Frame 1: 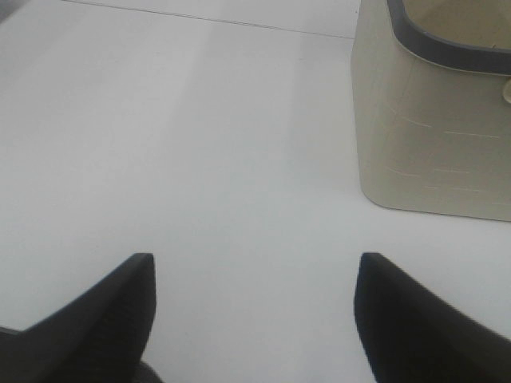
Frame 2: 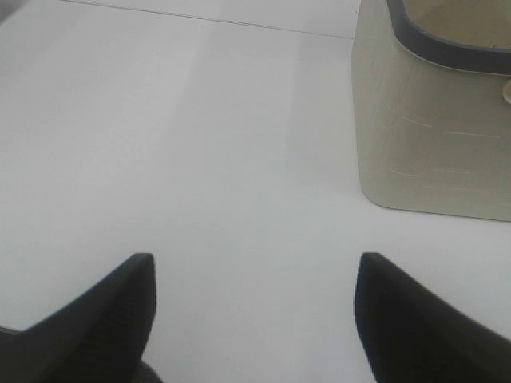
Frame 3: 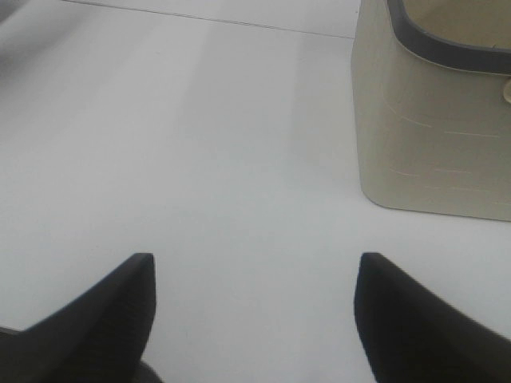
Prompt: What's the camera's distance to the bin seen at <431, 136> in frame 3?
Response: The z-distance from the camera to the bin seen at <431, 136> in frame 3 is 35.2 cm.

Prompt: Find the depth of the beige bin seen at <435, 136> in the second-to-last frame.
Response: The estimated depth of the beige bin seen at <435, 136> in the second-to-last frame from the camera is 35.2 cm.

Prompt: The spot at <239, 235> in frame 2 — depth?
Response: From the lens, the spot at <239, 235> in frame 2 is about 41.3 cm away.

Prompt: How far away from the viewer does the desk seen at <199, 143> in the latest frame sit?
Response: The distance between the lens and the desk seen at <199, 143> in the latest frame is 49.8 cm.

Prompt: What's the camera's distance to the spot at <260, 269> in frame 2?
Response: As far as I can tell, the spot at <260, 269> in frame 2 is 38.8 cm from the camera.

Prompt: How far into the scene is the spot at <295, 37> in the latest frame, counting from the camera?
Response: The spot at <295, 37> in the latest frame lies at roughly 67.3 cm from the camera.

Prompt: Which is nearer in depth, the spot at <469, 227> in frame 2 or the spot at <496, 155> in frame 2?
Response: From the camera's viewpoint, the closer of the spot at <469, 227> in frame 2 and the spot at <496, 155> in frame 2 is the spot at <496, 155> in frame 2.

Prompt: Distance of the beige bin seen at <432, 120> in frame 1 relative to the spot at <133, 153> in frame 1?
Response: The beige bin seen at <432, 120> in frame 1 lies at a distance from the spot at <133, 153> in frame 1 of about 32.9 cm.

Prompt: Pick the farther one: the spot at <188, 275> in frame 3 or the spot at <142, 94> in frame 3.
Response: Looking at the spot at <188, 275> in frame 3 and the spot at <142, 94> in frame 3, the one further back is the spot at <142, 94> in frame 3.

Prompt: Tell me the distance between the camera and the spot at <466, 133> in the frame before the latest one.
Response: From where the picture was taken, the spot at <466, 133> in the frame before the latest one is about 34.4 cm away.

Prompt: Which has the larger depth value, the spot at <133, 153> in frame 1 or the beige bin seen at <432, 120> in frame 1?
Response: Of the spot at <133, 153> in frame 1 and the beige bin seen at <432, 120> in frame 1, the one farther from the camera is the spot at <133, 153> in frame 1.

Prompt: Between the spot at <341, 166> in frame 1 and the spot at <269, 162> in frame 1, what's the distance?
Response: Going straight from the spot at <341, 166> in frame 1 to the spot at <269, 162> in frame 1 covers 8.7 cm.

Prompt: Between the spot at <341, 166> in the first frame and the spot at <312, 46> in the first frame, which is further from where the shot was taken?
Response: Ranking the spot at <312, 46> in the first frame and the spot at <341, 166> in the first frame by depth, the farther comes out as the spot at <312, 46> in the first frame.

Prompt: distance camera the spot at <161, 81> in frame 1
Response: The spot at <161, 81> in frame 1 lies at roughly 57.8 cm from the camera.

